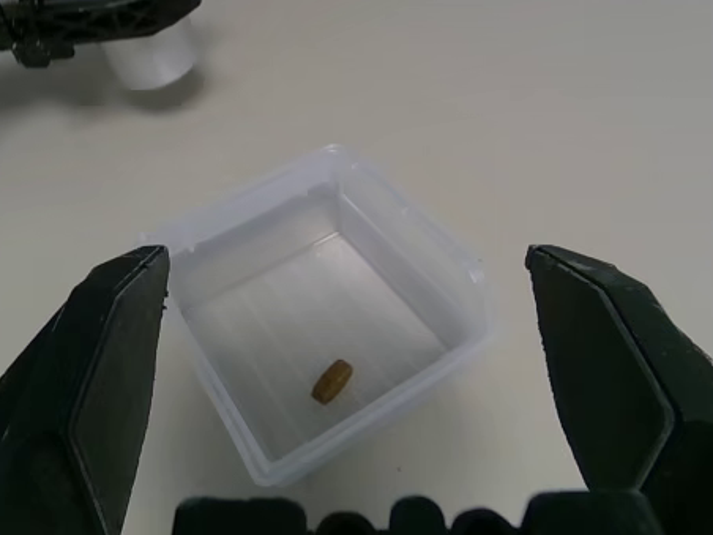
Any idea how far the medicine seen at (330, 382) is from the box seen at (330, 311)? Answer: Approximately 4.0 cm
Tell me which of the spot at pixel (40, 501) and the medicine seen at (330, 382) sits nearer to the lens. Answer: The spot at pixel (40, 501)
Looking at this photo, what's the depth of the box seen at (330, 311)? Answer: Approximately 27.1 cm
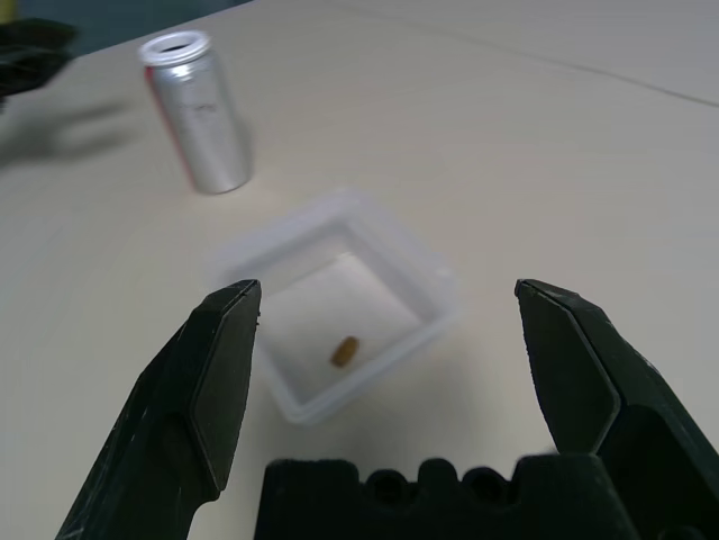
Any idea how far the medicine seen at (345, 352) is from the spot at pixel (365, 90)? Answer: Approximately 33.7 cm
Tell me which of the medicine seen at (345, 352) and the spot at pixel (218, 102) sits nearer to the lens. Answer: The medicine seen at (345, 352)
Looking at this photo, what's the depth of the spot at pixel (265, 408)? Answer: Approximately 22.6 cm
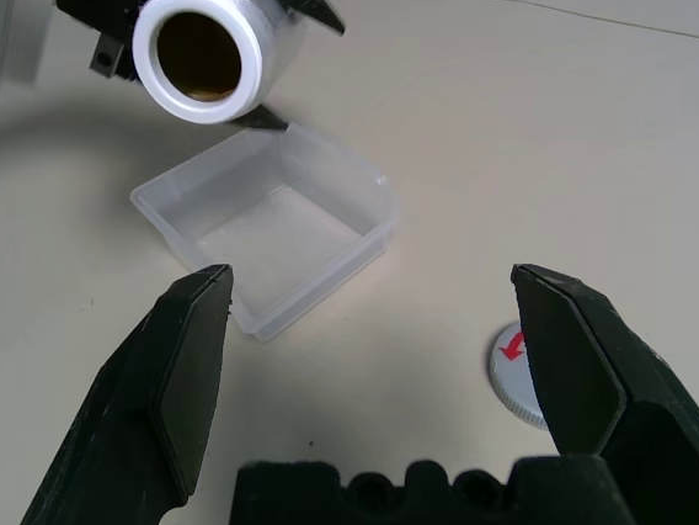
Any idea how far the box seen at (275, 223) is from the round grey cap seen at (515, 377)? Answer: Approximately 15.7 cm
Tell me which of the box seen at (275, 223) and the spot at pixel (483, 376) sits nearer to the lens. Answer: The spot at pixel (483, 376)
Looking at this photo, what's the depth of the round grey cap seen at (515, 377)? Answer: Approximately 19.6 cm
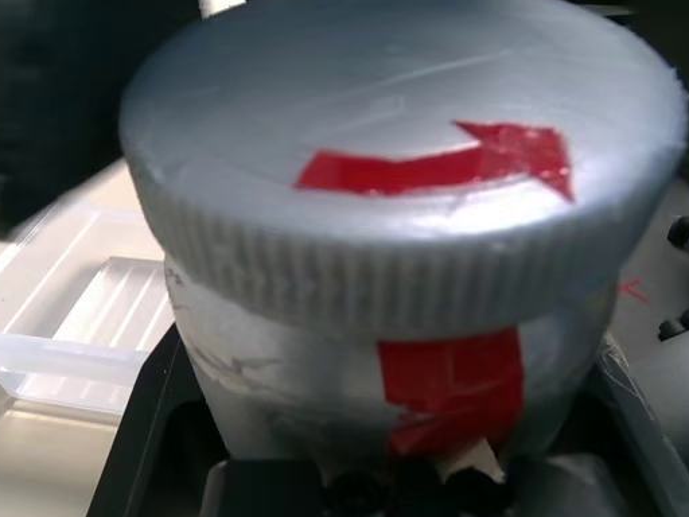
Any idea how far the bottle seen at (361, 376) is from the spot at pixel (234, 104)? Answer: Approximately 3.4 cm
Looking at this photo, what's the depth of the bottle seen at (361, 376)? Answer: Approximately 5.8 cm
